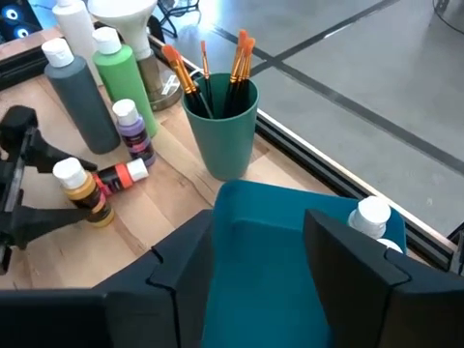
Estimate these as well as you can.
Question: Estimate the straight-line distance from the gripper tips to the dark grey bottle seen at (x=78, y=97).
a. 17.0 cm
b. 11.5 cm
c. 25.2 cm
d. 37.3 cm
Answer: d.

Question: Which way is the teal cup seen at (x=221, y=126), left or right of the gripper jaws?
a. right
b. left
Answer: b.

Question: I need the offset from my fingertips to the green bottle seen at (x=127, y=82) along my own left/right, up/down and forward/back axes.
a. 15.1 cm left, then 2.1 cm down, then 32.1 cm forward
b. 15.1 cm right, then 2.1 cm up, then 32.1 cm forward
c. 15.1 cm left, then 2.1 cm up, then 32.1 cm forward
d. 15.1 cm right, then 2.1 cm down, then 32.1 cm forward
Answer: c.

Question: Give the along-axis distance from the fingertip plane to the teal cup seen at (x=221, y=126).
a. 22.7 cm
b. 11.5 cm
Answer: a.

